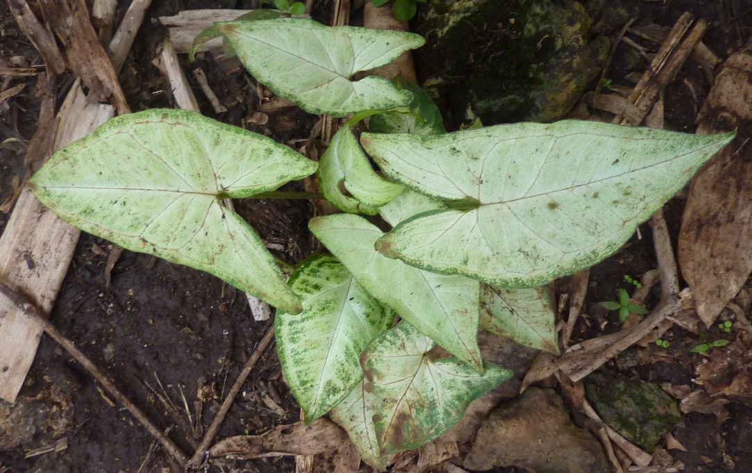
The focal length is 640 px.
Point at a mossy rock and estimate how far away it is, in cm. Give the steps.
Position in the image: (633, 408)
Endpoints: (585, 381), (671, 428)
Size in the image = √((671 − 585)² + (428 − 381)²) = 98 px
Real size ≈ 4.5 cm
Distance = focal length × real size ÷ size in the image = 640 × 4.5 ÷ 98 = 29.4 cm
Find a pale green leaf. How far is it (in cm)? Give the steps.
Position in the image: (532, 196)
Endpoints: (379, 244), (731, 138)
Size in the image = √((731 − 379)² + (244 − 138)²) = 368 px
Real size ≈ 11.4 cm
Distance = focal length × real size ÷ size in the image = 640 × 11.4 ÷ 368 = 19.8 cm
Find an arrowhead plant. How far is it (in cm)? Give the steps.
Position in the image: (414, 229)
Endpoints: (35, 176), (614, 251)
Size in the image = √((614 − 35)² + (251 − 176)²) = 584 px
Real size ≈ 19.4 cm
Distance = focal length × real size ÷ size in the image = 640 × 19.4 ÷ 584 = 21.3 cm
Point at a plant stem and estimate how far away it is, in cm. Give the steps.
Position in the image: (289, 196)
Endpoints: (248, 197), (323, 196)
Size in the image = √((323 − 248)² + (197 − 196)²) = 75 px
Real size ≈ 3.0 cm
Distance = focal length × real size ÷ size in the image = 640 × 3.0 ÷ 75 = 25.6 cm
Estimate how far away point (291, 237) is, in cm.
30.3
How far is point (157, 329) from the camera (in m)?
0.303
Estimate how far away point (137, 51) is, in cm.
30.2
